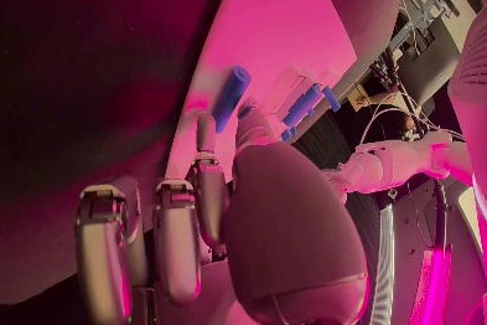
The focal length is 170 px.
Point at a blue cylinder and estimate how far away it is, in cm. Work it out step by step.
Pixel: (305, 101)
Edges: (286, 123), (319, 87)
Apparent size = √((319 − 286)² + (123 − 87)²) = 49 px
Real size ≈ 5.7 cm
Depth = focal length × real size ÷ apparent size = 170 × 5.7 ÷ 49 = 19.8 cm
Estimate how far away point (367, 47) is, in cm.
29.5
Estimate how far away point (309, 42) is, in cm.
14.0
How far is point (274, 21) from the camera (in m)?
0.10
